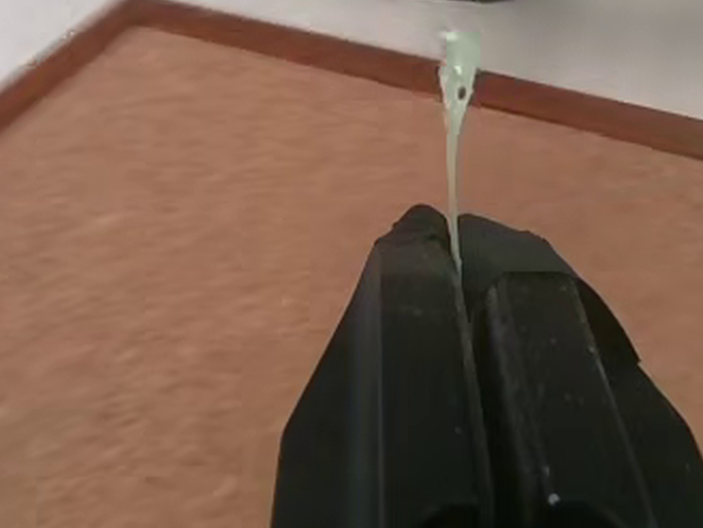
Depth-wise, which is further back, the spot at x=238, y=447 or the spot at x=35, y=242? In terms of distance to the camera, between the spot at x=238, y=447 and the spot at x=35, y=242 the larger belongs to the spot at x=35, y=242.
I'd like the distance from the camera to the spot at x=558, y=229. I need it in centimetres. The picture puts the spot at x=558, y=229 at a depth of 24.8 cm.
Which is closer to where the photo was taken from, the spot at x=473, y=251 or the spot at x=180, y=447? Checking the spot at x=473, y=251 against the spot at x=180, y=447, the one with less depth is the spot at x=473, y=251.
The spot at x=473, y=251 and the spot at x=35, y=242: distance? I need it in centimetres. The distance of the spot at x=473, y=251 from the spot at x=35, y=242 is about 20.5 cm.
